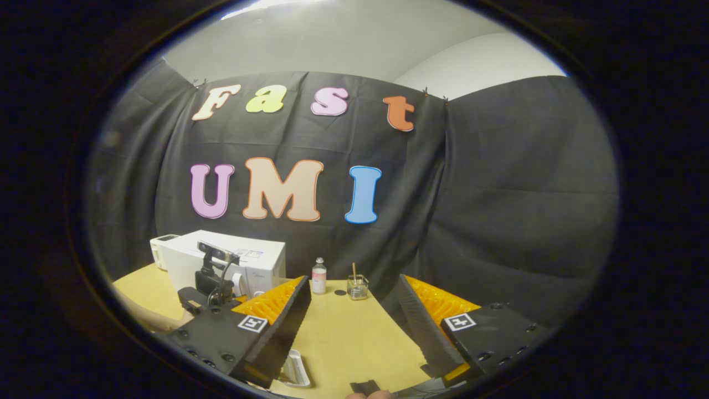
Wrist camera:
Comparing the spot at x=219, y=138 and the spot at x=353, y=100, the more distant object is the spot at x=353, y=100.
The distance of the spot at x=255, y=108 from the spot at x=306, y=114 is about 29.3 cm.
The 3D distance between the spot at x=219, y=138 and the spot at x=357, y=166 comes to 75.8 cm.
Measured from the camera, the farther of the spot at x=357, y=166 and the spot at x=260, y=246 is the spot at x=357, y=166.
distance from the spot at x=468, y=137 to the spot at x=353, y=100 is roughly 64.6 cm
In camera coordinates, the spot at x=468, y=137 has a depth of 69.4 cm.
